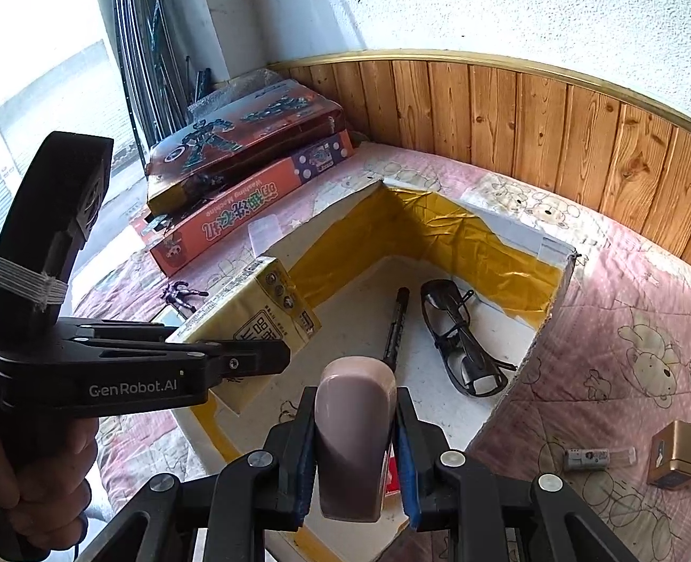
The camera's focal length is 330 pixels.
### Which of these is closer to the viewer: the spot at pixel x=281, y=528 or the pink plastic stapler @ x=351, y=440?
That's the spot at pixel x=281, y=528.

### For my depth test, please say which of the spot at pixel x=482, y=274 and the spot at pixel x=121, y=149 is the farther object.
The spot at pixel x=121, y=149, by depth.

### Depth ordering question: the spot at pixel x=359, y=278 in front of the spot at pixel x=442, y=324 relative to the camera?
nope

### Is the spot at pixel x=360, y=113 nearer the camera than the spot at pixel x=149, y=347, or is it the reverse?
The spot at pixel x=149, y=347.

